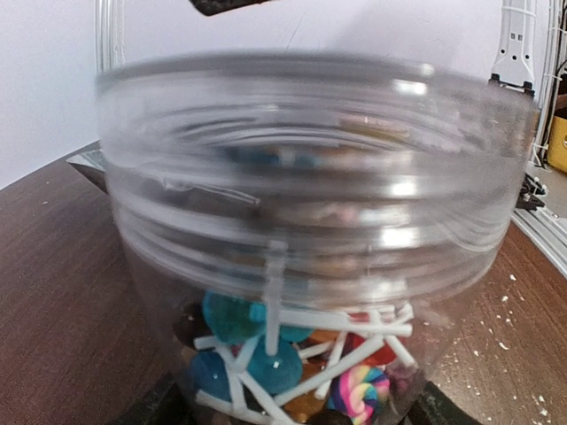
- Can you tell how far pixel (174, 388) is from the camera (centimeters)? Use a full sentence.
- The camera sees pixel (174, 388) at a depth of 7.2 cm.
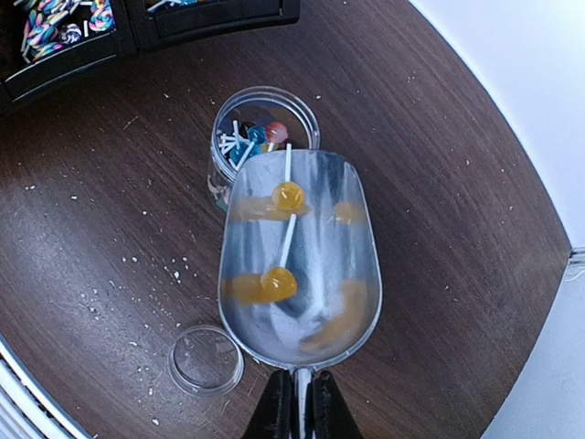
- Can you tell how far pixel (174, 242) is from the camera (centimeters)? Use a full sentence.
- The camera sees pixel (174, 242) at a depth of 25.6 cm.
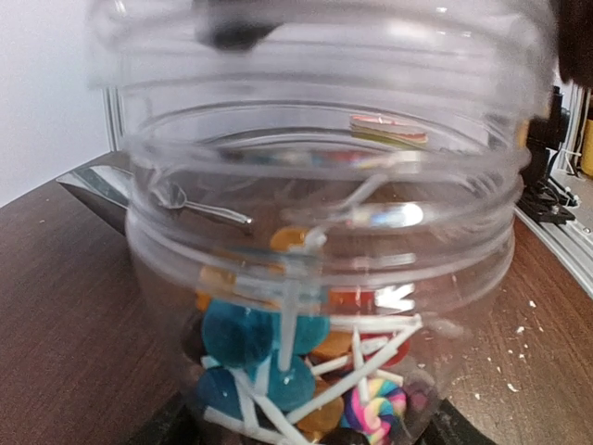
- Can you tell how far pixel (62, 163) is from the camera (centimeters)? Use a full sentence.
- The camera sees pixel (62, 163) at a depth of 46.5 cm.
